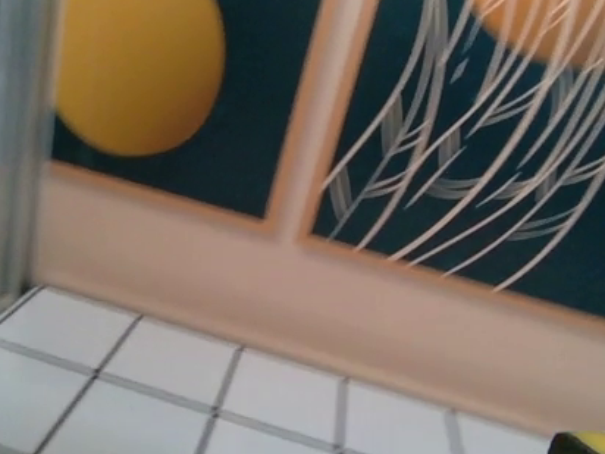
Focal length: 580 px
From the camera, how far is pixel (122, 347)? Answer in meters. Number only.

0.49

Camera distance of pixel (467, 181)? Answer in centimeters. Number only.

51

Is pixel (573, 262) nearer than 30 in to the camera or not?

Yes

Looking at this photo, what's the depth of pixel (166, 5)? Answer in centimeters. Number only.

48

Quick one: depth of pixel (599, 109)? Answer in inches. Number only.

19

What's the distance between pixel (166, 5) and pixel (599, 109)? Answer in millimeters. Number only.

360

